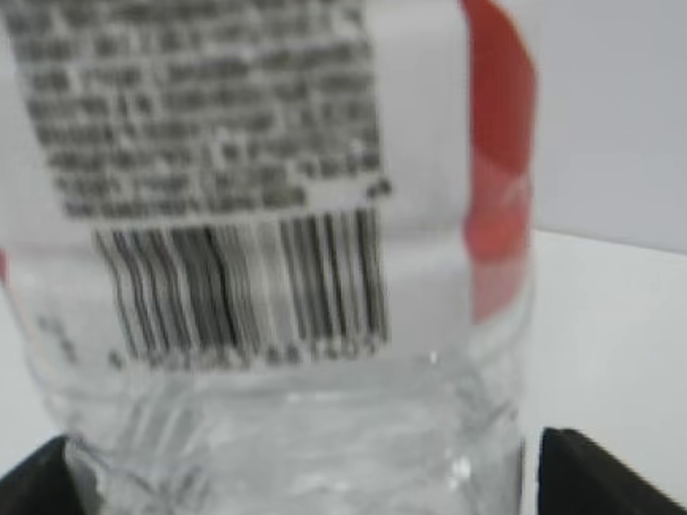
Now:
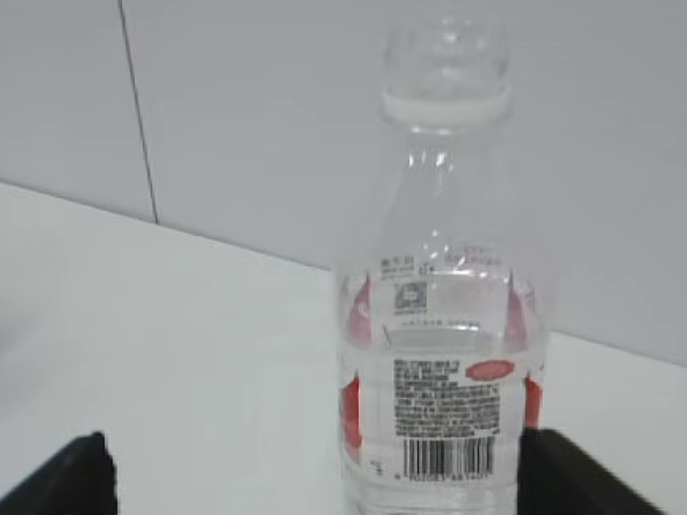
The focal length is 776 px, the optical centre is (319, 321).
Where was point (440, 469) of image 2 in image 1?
[227, 331]
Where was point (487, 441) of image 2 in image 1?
[357, 226]
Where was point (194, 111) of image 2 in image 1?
out of view
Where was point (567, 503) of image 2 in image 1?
on the gripper
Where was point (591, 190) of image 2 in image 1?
out of view
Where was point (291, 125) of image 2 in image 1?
out of view
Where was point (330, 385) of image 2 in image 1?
hidden
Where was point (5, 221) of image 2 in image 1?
out of view
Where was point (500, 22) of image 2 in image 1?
out of view
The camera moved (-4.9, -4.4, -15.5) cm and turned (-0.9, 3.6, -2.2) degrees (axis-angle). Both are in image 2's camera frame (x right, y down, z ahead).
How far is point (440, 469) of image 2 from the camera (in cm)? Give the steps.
Same point in image 1: (227, 331)
Lens distortion: small
Corrected for the turn = (227, 331) rotated by (0.9, -3.6, 2.2) degrees = (177, 314)
Parallax in x = 177 − 440 = -263 px
Pixels from centre = 177 − 319 = -142 px
Depth = (focal length × move right − pixels from centre × move ahead) ÷ parallax = (776 × (-4.9) − (-142) × (-15.5)) ÷ (-263) = (-3802.4 − 2201) ÷ (-263) = -6003.4 ÷ (-263) = 22.8 cm
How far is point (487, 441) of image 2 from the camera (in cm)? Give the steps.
Same point in image 1: (357, 226)
Lens distortion: small
Corrected for the turn = (357, 226) rotated by (0.9, -3.6, 2.2) degrees = (312, 214)
Parallax in y = 214 − 441 = -227 px
Pixels from centre = 214 − 321 = -107 px
Depth = (focal length × move down − pixels from centre × move ahead) ÷ parallax = (776 × (-4.4) − (-107) × (-15.5)) ÷ (-227) = (-3414.4 − 1658.5) ÷ (-227) = -5072.9 ÷ (-227) = 22.3 cm
